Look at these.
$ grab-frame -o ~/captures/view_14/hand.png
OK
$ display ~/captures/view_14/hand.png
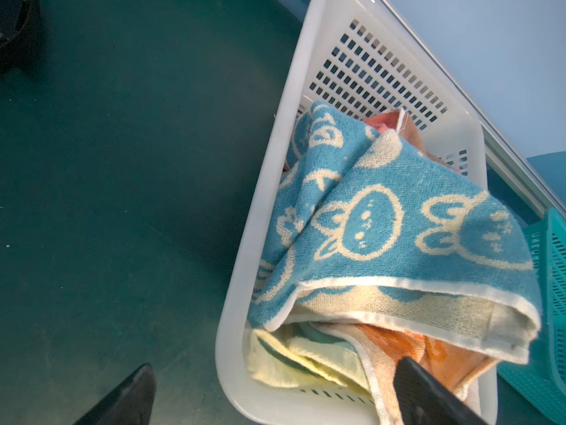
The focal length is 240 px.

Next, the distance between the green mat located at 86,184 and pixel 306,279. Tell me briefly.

Just about 187 millimetres.

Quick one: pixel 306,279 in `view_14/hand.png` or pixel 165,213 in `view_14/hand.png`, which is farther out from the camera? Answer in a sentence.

The farther one is pixel 165,213 in `view_14/hand.png`.

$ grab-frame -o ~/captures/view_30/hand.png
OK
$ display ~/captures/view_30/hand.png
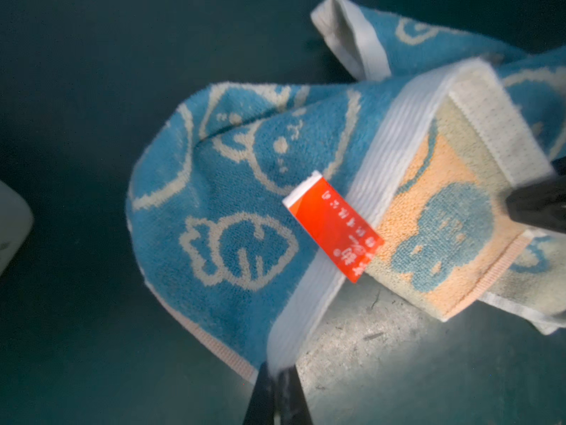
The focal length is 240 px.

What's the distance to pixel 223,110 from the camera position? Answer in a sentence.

It's about 120 millimetres away.

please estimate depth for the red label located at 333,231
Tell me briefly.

About 91 millimetres.

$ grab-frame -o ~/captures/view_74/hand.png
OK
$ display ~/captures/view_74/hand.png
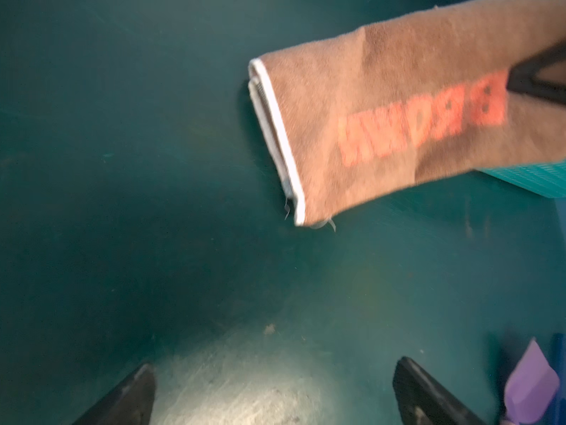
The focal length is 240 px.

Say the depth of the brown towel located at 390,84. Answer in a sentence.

Its depth is about 197 millimetres.

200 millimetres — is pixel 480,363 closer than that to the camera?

no

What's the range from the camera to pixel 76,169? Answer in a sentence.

The camera is 132 millimetres from pixel 76,169.

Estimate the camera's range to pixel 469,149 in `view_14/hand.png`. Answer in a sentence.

It's 299 millimetres away.

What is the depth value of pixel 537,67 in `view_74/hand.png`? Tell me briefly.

178 millimetres or so.

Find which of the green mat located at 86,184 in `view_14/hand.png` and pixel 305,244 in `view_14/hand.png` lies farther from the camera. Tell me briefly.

Looks like the green mat located at 86,184 in `view_14/hand.png`.

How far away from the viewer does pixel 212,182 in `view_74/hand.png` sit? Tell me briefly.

167 millimetres.

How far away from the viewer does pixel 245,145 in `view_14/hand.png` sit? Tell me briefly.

Around 265 millimetres.

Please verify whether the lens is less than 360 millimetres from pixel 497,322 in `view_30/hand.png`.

yes

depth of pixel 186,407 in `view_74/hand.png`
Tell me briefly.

131 millimetres.

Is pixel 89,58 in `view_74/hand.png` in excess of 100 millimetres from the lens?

yes

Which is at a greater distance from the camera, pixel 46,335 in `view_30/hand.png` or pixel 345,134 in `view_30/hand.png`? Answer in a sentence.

The more distant is pixel 46,335 in `view_30/hand.png`.

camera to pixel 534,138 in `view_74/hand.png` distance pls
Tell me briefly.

Somewhere near 195 millimetres.

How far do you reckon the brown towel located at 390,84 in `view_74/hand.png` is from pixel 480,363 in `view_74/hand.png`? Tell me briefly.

299 millimetres or so.

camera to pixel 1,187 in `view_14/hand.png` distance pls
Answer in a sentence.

The depth is 162 millimetres.

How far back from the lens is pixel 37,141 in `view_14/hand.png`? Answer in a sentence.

It's roughly 178 millimetres from the lens.

